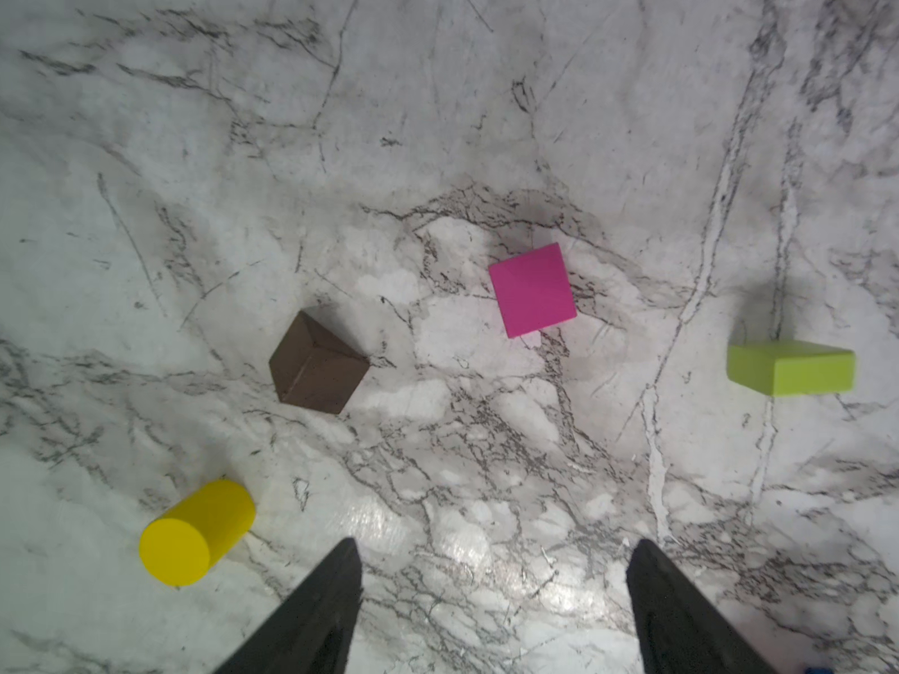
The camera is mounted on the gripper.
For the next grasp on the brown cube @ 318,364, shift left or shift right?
left
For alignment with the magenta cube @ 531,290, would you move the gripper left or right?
right
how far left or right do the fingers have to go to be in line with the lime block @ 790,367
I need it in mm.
right: 113
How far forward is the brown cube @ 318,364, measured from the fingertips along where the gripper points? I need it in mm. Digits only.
77
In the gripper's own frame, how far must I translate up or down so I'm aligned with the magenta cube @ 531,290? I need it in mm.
up: 38
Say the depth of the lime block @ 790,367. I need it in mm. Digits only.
142
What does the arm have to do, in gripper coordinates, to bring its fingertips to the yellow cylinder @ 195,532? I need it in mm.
left: 122, then down: 47, then forward: 47
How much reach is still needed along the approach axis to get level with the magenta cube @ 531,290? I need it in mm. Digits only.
85
